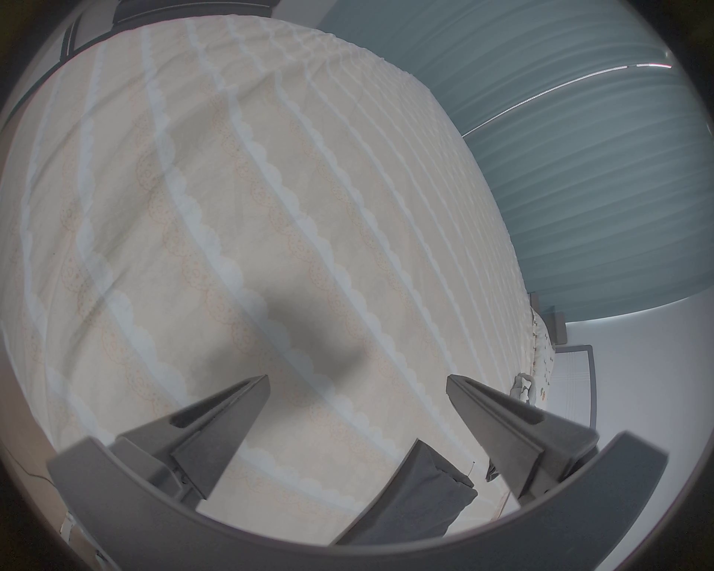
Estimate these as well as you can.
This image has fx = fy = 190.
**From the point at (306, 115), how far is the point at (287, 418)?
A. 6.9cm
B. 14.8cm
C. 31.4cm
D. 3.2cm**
C.

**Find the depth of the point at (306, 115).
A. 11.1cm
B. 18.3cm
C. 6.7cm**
B.

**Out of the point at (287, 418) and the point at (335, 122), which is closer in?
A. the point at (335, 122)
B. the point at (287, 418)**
B.

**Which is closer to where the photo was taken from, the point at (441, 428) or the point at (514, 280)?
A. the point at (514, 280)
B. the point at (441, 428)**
B.

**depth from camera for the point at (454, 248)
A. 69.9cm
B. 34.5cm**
B.

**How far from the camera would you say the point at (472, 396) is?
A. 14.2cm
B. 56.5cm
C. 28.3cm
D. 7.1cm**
D.

